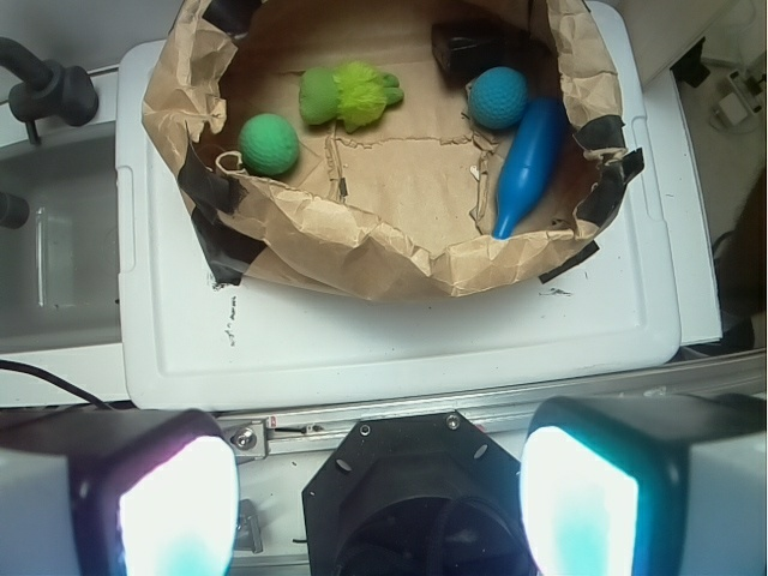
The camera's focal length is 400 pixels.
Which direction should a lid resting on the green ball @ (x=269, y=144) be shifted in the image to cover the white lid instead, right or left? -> right
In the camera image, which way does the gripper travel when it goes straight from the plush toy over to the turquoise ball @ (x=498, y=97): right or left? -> right
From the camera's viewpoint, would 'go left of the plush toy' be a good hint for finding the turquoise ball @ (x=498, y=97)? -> no
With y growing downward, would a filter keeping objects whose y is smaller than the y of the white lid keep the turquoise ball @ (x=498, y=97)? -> yes
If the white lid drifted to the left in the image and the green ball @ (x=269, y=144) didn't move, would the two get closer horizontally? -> yes
